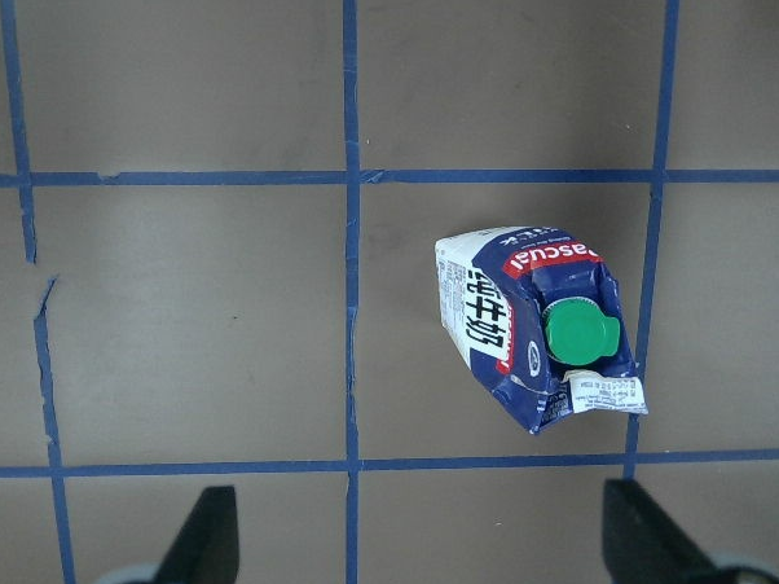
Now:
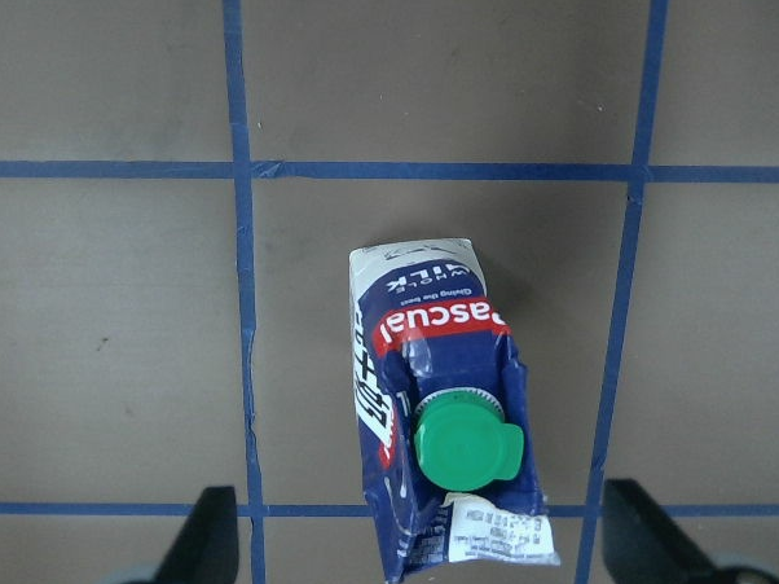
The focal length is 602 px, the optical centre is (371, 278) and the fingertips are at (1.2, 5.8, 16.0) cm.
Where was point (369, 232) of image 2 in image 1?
[451, 226]
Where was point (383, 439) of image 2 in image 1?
[499, 356]
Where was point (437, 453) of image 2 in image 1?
[561, 339]
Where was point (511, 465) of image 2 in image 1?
[613, 344]
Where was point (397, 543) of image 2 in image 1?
[536, 403]
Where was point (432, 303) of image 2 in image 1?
[545, 245]
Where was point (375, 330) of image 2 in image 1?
[506, 264]
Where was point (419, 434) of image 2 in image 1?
[549, 326]
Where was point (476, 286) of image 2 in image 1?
[571, 236]
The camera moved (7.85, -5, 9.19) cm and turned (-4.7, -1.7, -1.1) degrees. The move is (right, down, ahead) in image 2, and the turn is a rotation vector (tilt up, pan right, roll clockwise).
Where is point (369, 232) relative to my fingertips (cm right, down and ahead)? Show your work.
Same point in image 1: (451, 226)
Lens distortion: small
Corrected for the turn = (451, 226) rotated by (4.7, 1.7, 1.1) degrees = (472, 177)
Parallax in x = 472 − 369 = 103 px
Pixels from centre = 472 − 371 = 101 px
Depth = (focal length × move right − pixels from centre × move ahead) / parallax = (602 × 7.85 − 101 × 9.19) / 103 = (4725.7 − 928.19) / 103 = 3797.51 / 103 = 36.9 cm
Right of the camera = (x − centre x) × depth / focal length = (369 − 371) × 36.9 / 602 = -0.1 cm
Down from the camera = (y − centre y) × depth / focal length = (232 − 278) × 36.9 / 602 = -2.8 cm
From the fingertips = (right, down, depth) − fingertips = (-0.1, -2.8, 36.9) − (1.2, 5.8, 16.0) = (-1.3, -8.6, 20.9) cm
Between the fingers? no
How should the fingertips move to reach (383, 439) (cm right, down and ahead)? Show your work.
Same point in image 1: (499, 356)
Lens distortion: small
Corrected for the turn = (499, 356) rotated by (4.7, 1.7, 1.1) degrees = (516, 309)
Parallax in x = 516 − 383 = 133 px
Pixels from centre = 516 − 371 = 145 px
Depth = (focal length × move right − pixels from centre × move ahead) / parallax = (602 × 7.85 − 145 × 9.19) / 133 = (4725.7 − 1332.55) / 133 = 3393.15 / 133 = 25.5 cm
Right of the camera = (x − centre x) × depth / focal length = (383 − 371) × 25.5 / 602 = 0.5 cm
Down from the camera = (y − centre y) × depth / focal length = (439 − 278) × 25.5 / 602 = 6.8 cm
From the fingertips = (right, down, depth) − fingertips = (0.5, 6.8, 25.5) − (1.2, 5.8, 16.0) = (-0.7, 1.0, 9.5) cm
Between the fingers? no
